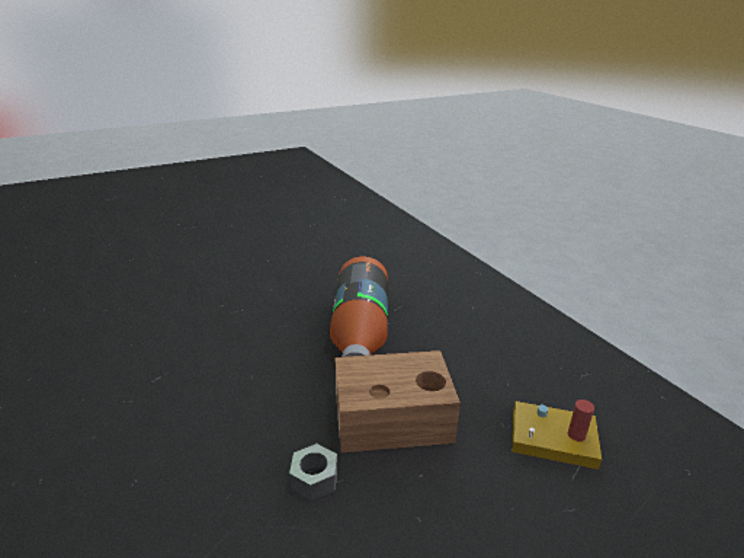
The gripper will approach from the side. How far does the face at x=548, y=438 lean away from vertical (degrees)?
90°
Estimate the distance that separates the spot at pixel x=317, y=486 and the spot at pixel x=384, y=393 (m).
0.104 metres
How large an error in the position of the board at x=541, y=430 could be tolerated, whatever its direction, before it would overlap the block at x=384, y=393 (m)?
0.053 metres
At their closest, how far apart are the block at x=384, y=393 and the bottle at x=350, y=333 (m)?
0.008 metres
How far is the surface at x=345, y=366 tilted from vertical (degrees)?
90°
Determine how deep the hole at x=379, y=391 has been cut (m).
0.007 metres
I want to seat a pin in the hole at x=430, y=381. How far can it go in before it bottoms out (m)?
0.023 metres
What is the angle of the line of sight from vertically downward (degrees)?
60°
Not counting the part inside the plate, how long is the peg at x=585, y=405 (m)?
0.037 metres
